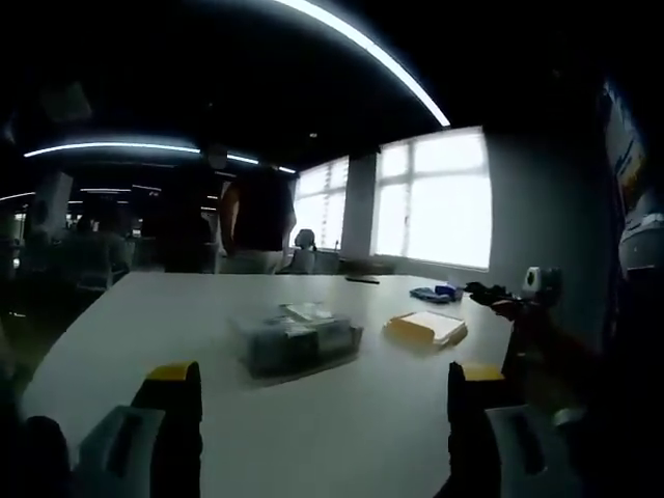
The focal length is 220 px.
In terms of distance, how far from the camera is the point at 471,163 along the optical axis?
2077 millimetres

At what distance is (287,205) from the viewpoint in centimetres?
143.0

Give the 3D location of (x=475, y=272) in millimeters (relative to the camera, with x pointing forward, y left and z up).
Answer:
(2077, -1658, -121)

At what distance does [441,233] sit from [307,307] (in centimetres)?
254.9

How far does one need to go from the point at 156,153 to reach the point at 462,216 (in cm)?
526.4

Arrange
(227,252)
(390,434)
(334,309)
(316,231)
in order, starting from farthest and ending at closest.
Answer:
1. (316,231)
2. (227,252)
3. (334,309)
4. (390,434)

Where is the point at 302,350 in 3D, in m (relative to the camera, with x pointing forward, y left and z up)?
(0.300, 0.039, -0.129)

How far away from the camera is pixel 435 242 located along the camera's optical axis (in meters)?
2.535

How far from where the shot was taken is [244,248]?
129.1cm

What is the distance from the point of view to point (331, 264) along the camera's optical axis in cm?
225.5

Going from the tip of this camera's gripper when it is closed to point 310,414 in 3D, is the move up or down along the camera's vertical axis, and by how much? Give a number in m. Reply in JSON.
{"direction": "down", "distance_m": 0.117}

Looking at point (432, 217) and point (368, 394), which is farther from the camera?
point (432, 217)

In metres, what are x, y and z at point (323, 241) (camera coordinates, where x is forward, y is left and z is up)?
(4.214, 0.111, 0.391)

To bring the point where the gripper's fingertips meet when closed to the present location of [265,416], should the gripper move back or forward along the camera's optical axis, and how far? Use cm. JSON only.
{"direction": "forward", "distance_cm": 5.8}

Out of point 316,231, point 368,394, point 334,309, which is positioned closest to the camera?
point 368,394

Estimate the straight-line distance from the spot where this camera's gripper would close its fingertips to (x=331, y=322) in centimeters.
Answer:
22.7

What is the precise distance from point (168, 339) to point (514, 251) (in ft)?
8.703

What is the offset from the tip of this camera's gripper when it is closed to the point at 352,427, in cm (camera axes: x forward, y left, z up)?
(5.6, -2.7, -12.3)

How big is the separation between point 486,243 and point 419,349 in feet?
7.500

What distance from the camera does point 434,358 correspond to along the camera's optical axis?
13.70 inches

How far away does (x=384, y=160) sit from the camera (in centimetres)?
318.9

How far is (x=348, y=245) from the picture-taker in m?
3.669

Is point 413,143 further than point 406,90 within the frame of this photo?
Yes

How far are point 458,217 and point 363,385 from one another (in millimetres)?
2617

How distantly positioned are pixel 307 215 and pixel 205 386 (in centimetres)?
461.0

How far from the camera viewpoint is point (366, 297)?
34.98 inches

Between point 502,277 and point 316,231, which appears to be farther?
point 316,231
